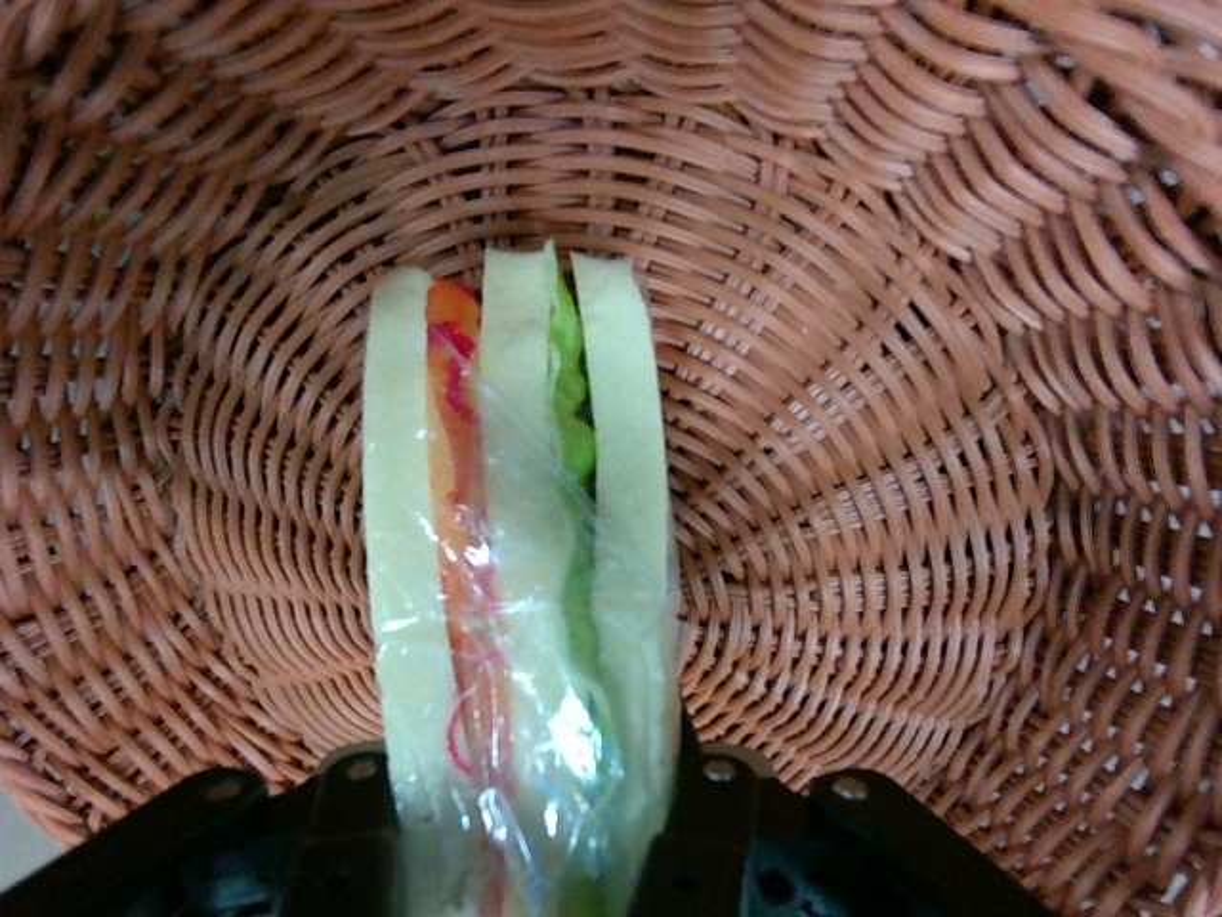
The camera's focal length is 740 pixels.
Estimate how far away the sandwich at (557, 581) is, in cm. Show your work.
Real size ≈ 4.8 cm
Endpoints: (370, 595), (675, 573)
Apparent size = sqrt((675 - 370)^2 + (595 - 573)^2) = 306 px
Depth = focal length * real size / apparent size = 740 * 4.8 / 306 = 11.6 cm
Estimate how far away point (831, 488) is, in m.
0.163
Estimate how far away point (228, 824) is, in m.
0.105
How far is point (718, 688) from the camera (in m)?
0.191
